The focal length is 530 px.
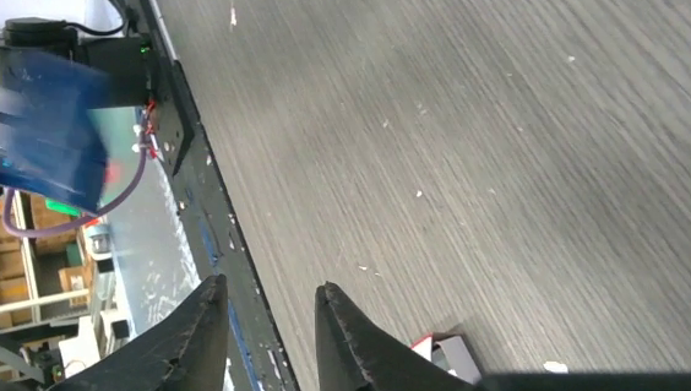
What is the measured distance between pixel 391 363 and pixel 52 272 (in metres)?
4.094

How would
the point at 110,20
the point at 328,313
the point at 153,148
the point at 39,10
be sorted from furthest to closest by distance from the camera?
the point at 39,10
the point at 110,20
the point at 153,148
the point at 328,313

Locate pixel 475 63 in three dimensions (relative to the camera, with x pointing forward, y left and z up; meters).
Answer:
(0.190, -0.044, 0.045)

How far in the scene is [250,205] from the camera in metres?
0.359

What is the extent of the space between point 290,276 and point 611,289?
198 millimetres

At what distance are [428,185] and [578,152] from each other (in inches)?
2.49

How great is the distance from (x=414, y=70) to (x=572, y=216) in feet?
0.273

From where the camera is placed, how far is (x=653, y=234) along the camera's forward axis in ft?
0.487

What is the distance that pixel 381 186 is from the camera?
9.44 inches

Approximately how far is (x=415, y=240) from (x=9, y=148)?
0.165 metres

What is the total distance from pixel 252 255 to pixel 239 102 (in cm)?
10.5

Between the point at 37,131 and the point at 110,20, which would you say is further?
the point at 110,20

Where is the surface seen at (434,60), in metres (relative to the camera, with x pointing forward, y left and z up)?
(0.206, -0.032, 0.050)

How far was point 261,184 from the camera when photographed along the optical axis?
340 mm

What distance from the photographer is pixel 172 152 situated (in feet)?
1.533

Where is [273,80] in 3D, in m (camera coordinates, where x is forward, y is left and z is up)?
(0.310, 0.042, 0.067)

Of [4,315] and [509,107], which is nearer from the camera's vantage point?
[509,107]

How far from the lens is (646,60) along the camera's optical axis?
146mm

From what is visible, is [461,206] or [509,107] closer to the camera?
[509,107]

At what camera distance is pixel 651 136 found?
0.482 feet

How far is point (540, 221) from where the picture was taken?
0.176 m

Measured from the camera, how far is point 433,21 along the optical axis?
20.4 centimetres

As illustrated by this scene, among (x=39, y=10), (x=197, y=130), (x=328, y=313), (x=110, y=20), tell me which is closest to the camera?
(x=328, y=313)
